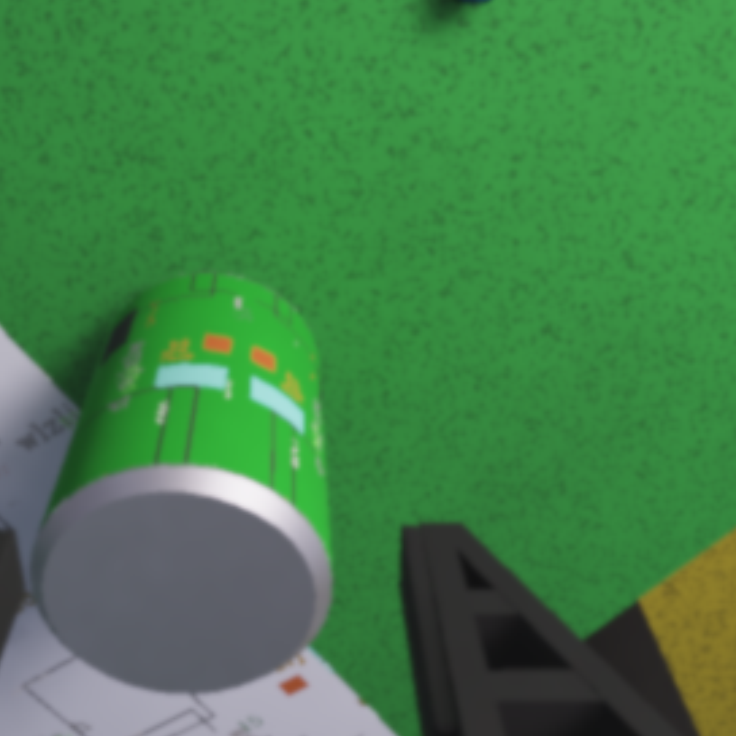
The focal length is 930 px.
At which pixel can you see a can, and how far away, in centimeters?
(193, 493), 20.9 centimeters

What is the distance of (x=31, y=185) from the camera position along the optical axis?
0.280 meters

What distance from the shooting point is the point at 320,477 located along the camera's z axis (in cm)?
24.8

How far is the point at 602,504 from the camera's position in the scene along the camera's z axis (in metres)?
0.363

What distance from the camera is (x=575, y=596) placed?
15.23 inches

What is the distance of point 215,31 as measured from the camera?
26.0 cm

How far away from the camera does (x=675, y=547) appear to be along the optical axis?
0.377 meters

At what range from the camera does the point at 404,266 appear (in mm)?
305
